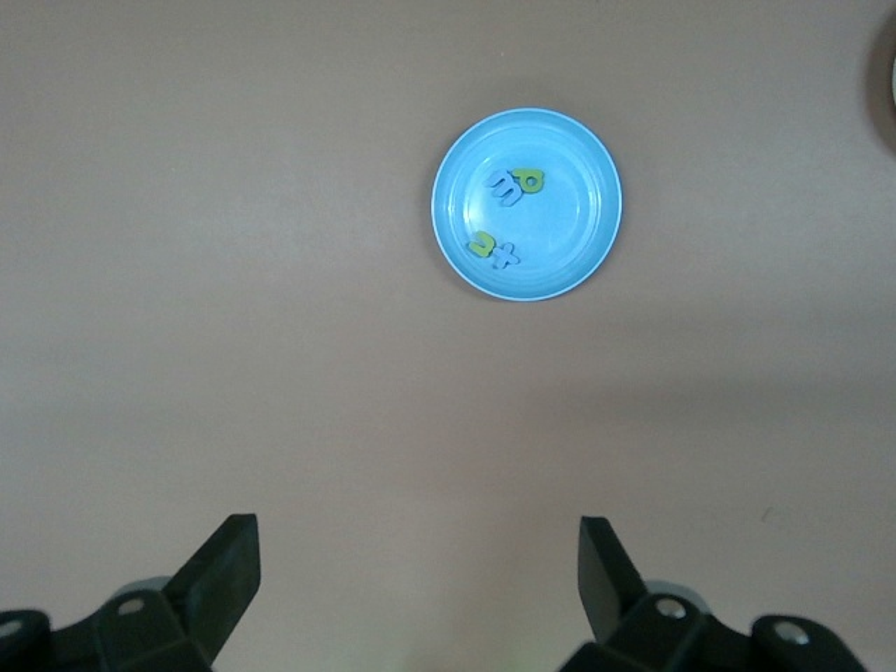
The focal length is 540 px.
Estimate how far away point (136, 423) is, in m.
0.658
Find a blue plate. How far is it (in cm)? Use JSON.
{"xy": [546, 220], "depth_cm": 58.9}
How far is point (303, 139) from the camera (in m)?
0.597
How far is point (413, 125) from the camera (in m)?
0.588
